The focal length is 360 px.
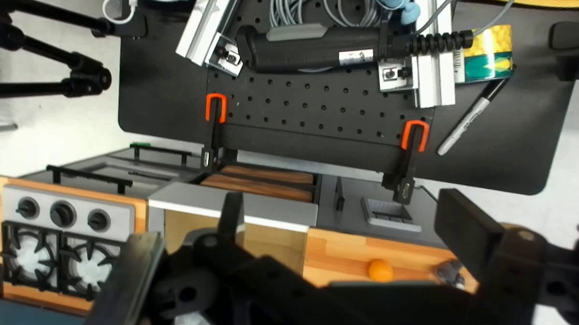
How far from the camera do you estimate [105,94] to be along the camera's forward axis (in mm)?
1241

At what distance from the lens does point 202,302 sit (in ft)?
0.373

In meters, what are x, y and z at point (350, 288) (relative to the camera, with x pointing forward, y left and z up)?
(0.096, -0.016, -0.034)

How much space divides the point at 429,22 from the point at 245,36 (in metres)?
0.208

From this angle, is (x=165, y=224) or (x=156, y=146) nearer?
(x=165, y=224)

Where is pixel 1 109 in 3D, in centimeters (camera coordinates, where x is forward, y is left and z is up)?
(131.7, 108.6, 20.2)

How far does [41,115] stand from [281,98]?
122.1cm

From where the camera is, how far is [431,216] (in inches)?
33.82

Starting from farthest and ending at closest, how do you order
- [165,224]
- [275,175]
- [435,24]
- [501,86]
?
[275,175]
[165,224]
[501,86]
[435,24]

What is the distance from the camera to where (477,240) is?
130mm

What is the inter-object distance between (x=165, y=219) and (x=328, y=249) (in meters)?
0.374

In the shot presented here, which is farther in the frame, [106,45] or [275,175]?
[106,45]

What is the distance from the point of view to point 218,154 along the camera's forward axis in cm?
50.8

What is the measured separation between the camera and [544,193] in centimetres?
112.2

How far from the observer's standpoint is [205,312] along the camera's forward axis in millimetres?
113

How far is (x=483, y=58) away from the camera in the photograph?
15.94 inches

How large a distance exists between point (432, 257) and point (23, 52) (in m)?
1.488

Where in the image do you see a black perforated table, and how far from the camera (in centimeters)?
[286,112], 48.5 centimeters
